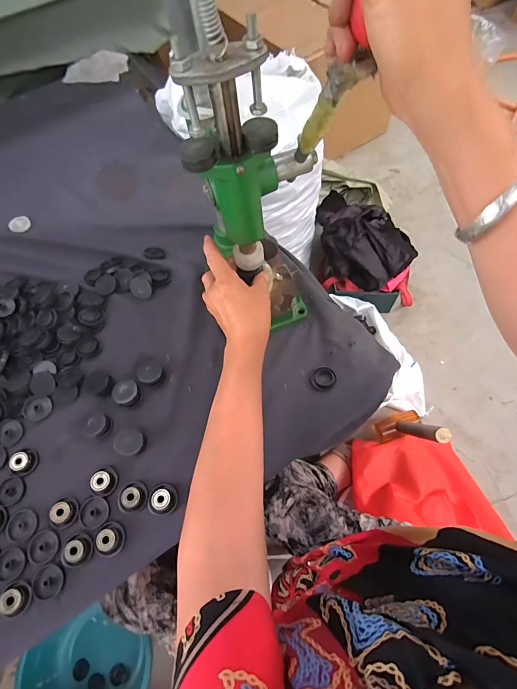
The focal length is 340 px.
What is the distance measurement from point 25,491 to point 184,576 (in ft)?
0.89

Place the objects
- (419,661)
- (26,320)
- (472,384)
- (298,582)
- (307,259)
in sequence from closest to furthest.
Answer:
(419,661) → (298,582) → (26,320) → (472,384) → (307,259)

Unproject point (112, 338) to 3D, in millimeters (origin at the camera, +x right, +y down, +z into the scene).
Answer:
(-211, -7, 511)

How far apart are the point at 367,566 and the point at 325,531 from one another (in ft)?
0.41

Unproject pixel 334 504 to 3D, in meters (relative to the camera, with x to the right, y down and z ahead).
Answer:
(0.110, 0.231, 0.476)

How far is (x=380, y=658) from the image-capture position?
0.20m

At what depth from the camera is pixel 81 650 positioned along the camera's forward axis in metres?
0.72

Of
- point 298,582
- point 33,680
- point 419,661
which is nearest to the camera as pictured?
point 419,661

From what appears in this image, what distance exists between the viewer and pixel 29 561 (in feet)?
1.25

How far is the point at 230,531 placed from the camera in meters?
0.28

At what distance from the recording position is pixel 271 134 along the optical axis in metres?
0.33

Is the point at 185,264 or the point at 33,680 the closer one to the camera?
the point at 185,264

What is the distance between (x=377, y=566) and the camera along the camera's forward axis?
0.33 meters

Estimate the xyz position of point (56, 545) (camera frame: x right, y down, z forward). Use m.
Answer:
(-0.229, 0.230, 0.389)

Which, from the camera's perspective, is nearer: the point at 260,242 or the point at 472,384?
the point at 260,242

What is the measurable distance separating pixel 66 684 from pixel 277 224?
109.5 centimetres

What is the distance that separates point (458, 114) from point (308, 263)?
84.9 cm

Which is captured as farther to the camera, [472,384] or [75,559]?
[472,384]

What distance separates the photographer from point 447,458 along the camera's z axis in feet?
2.51

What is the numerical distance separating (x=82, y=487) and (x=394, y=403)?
0.76m

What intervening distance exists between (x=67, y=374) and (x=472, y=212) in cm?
49.9

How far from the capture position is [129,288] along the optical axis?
538 millimetres

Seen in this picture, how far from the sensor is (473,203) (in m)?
0.22
